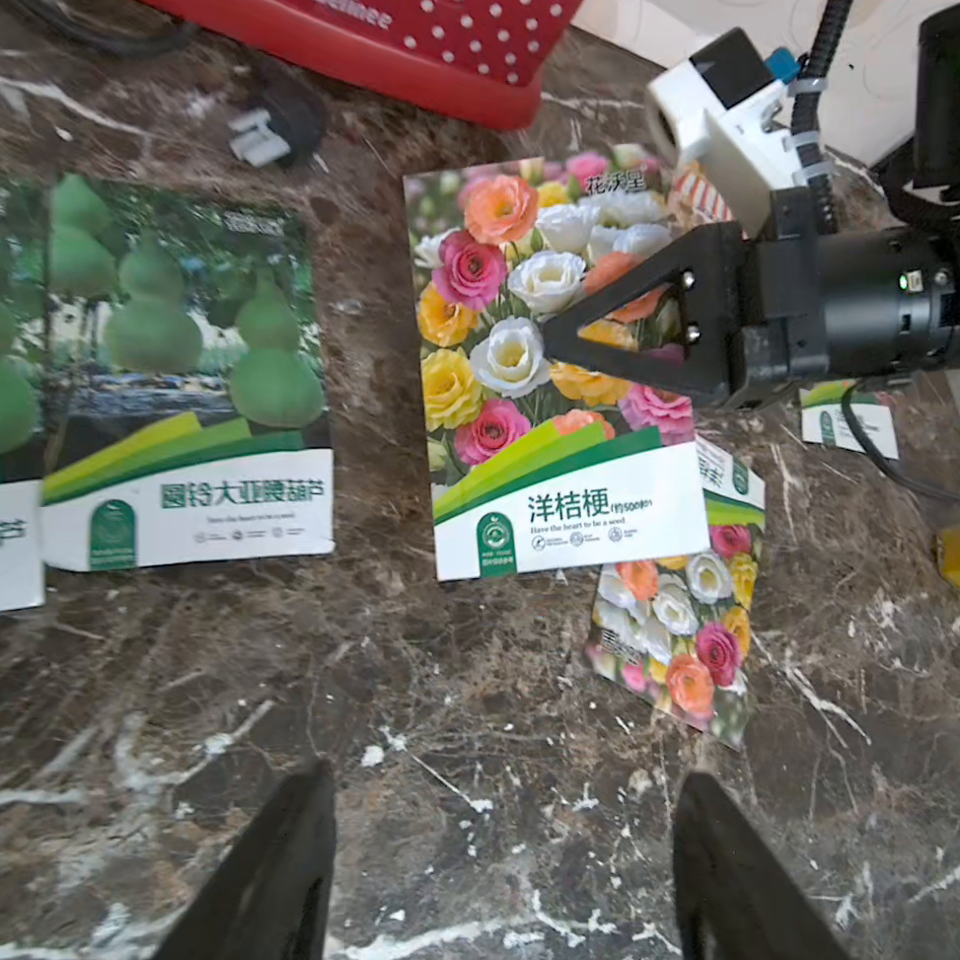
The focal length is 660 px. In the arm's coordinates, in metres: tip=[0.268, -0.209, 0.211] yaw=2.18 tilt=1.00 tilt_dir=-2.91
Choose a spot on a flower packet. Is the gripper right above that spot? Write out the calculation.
Flower packet: pixel (564, 475)
Going straight down, the gripper lands at: (234, 777)
Offset right in the picture ≈ 0.106 m
Offset up in the picture ≈ 0.110 m
Picture right, in the arm's axes = (cos(yaw), sin(yaw)) = (cos(2.18), sin(2.18)) = (-0.572, 0.820)
Picture up, in the arm's axes = (-sin(yaw), cos(yaw)) = (-0.820, -0.572)
Move = offset right × picture right + offset up × picture up = 0.106 × (-0.572, 0.820) + 0.110 × (-0.820, -0.572) = (-0.151, 0.024) m
Goal = tip + move = (0.268, -0.209) + (-0.151, 0.024) = (0.117, -0.185) m
Distance to move = √((-0.151)² + 0.024²) = 0.153 m
Lined up (within 0.02 m)? 0.153 ≥ 0.02, so no
